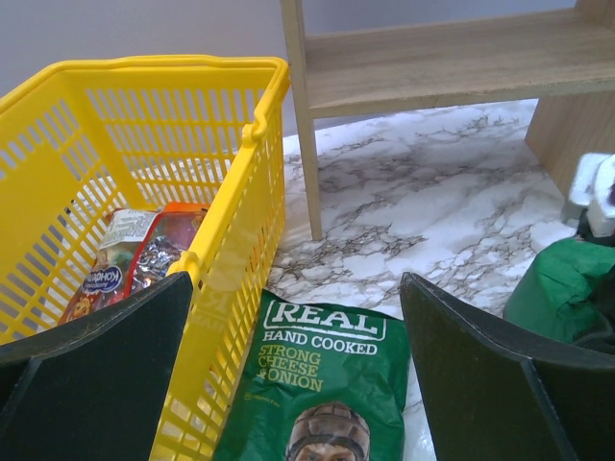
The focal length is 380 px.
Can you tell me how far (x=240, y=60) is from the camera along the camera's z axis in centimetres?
42.8

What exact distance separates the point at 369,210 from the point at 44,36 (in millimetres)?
537

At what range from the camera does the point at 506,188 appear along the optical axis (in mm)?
589

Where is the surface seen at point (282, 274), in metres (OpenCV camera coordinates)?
(-0.037, 0.054, 0.522)

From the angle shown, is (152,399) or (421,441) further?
(421,441)

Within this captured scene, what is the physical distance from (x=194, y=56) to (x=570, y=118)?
0.515 m

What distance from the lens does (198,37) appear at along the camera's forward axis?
1.916 feet

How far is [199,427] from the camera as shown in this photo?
0.320 m

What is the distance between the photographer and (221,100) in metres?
0.463

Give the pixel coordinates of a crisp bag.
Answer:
(322, 375)

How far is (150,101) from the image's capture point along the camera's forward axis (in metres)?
0.483

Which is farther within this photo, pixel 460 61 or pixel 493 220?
pixel 493 220

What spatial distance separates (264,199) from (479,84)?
0.858ft

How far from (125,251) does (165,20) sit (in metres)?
0.352

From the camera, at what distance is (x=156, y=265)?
1.484 feet

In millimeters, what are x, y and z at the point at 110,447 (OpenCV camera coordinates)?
(-49, 52, 91)

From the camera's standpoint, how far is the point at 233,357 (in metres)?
0.394

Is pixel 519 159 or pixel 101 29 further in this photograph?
pixel 519 159
